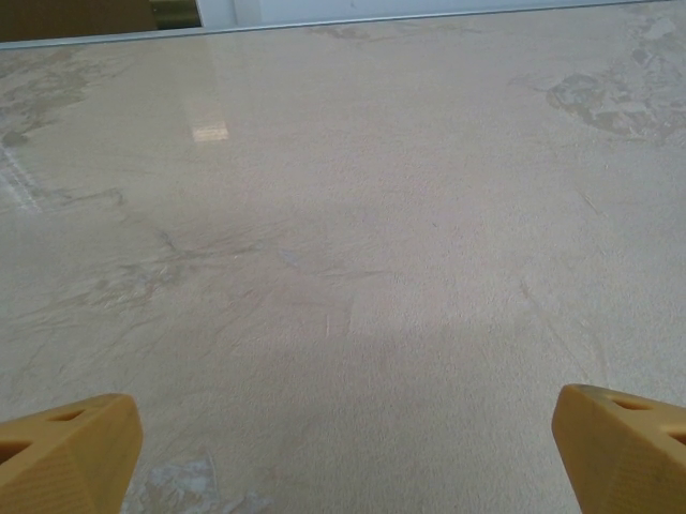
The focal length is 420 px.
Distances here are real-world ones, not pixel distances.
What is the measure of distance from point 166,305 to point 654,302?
0.220m

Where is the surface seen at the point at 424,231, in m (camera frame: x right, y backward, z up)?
(0.044, -0.214, 0.011)

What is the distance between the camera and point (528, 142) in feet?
0.853

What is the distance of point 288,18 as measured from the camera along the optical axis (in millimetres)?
454

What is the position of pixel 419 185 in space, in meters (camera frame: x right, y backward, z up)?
(0.046, -0.236, 0.039)

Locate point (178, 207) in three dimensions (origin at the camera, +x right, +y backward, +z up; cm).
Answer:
(-8.7, -22.8, 2.6)

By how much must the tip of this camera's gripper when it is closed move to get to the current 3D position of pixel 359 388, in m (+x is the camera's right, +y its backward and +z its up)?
(0.007, -0.070, -0.018)

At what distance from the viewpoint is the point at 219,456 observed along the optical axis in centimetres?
14.9

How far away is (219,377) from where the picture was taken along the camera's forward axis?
167 mm

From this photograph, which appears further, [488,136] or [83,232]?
[488,136]

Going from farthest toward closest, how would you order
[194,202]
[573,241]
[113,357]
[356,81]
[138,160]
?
[356,81], [138,160], [194,202], [573,241], [113,357]

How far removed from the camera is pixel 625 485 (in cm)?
7.1

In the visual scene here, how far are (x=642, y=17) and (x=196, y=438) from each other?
0.480 m

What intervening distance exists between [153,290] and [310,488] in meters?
0.112

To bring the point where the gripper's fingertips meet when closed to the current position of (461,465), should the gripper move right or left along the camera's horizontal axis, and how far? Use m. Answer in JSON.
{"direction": "right", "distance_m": 0.042}

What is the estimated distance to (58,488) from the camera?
0.228ft

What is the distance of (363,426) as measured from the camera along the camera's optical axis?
154mm

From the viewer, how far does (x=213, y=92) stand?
0.301 m

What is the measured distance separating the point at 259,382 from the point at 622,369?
0.478ft

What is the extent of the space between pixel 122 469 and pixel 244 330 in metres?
0.093

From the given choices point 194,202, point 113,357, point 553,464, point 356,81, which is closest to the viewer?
point 553,464

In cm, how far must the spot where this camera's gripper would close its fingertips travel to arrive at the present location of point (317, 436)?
6.8

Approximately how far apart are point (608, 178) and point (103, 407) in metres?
0.266

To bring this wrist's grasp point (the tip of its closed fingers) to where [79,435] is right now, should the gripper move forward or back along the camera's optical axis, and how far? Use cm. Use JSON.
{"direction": "back", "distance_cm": 1.9}

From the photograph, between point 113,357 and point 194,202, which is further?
point 194,202

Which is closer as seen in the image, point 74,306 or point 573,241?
point 74,306

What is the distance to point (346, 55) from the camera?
0.333m
